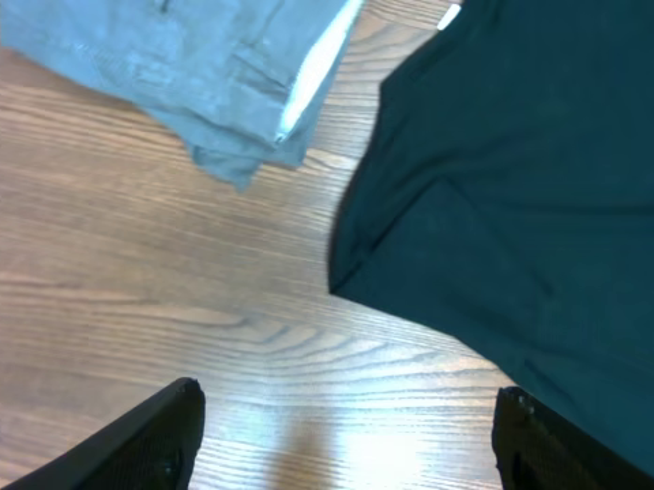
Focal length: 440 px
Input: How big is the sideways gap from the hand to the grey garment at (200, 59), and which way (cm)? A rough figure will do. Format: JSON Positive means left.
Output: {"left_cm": 11}
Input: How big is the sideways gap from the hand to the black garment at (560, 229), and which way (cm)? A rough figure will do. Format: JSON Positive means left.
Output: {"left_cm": -20}
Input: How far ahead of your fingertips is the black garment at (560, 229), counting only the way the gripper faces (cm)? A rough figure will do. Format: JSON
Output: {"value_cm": 31}
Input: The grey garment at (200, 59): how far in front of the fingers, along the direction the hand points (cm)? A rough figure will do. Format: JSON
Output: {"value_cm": 28}
